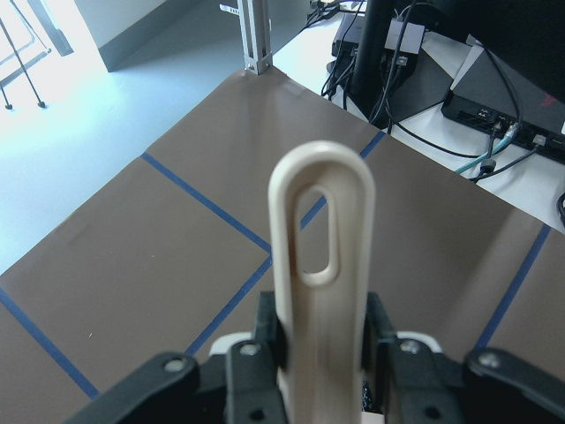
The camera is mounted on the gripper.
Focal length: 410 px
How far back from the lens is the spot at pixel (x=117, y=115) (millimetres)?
1648 millimetres
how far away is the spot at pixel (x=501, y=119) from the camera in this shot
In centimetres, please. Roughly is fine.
62 centimetres
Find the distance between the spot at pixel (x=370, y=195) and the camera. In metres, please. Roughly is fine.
0.12 metres
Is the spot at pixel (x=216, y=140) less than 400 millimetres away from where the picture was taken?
no
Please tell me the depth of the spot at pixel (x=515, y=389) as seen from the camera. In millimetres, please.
93 millimetres
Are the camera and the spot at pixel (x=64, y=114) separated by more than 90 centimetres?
yes
